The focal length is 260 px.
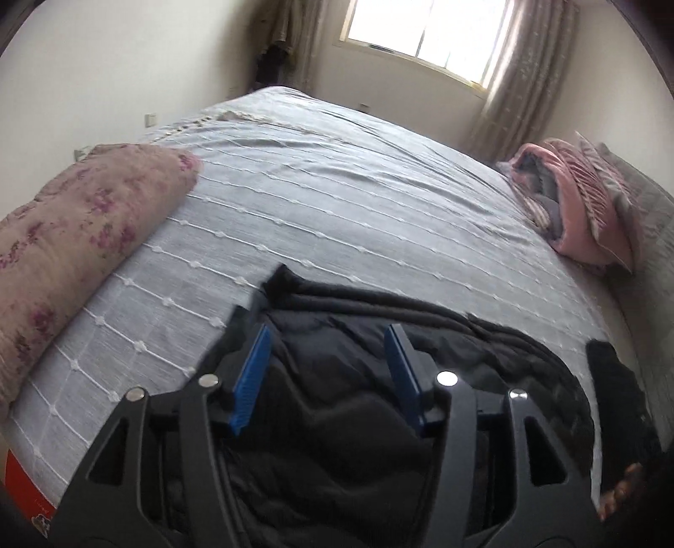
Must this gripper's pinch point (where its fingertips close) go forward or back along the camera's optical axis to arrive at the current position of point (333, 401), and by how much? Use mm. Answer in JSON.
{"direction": "forward", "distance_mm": 74}

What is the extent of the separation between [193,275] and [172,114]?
4.767 ft

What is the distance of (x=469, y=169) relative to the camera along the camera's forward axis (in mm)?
933

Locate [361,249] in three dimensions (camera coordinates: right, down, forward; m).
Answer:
(0.053, -0.028, 0.396)

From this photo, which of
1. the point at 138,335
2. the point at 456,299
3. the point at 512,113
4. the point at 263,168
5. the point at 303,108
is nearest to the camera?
the point at 138,335

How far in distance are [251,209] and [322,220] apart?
0.392ft

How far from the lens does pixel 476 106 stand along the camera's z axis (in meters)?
1.641

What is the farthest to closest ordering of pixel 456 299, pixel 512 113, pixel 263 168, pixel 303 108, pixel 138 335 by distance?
pixel 512 113 → pixel 303 108 → pixel 263 168 → pixel 456 299 → pixel 138 335

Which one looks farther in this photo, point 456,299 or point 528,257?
point 528,257

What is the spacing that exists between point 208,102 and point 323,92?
1053 mm

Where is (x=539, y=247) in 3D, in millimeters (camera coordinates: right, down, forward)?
(689, -64, 624)

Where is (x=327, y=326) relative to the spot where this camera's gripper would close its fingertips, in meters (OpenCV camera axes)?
(0.001, 0.025, 0.127)

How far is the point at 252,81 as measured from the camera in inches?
68.12

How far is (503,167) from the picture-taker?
112.6cm

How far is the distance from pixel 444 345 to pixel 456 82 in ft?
7.661

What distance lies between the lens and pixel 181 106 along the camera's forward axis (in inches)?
45.61

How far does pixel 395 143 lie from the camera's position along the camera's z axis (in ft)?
2.818

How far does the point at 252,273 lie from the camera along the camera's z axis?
31.8 cm

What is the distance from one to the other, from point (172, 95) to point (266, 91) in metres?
0.593

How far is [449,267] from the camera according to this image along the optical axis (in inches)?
16.69

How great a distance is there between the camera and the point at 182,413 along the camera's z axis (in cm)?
5.6

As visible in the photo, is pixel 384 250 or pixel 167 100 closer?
pixel 384 250

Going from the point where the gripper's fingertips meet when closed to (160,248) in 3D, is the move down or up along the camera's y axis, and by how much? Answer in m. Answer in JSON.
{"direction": "up", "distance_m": 0.061}

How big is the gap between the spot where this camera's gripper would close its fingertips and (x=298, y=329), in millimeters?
123

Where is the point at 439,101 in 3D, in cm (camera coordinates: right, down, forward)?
(97.3, -143.8, 173.6)

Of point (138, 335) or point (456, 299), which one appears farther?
point (456, 299)

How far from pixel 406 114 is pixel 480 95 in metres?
0.730
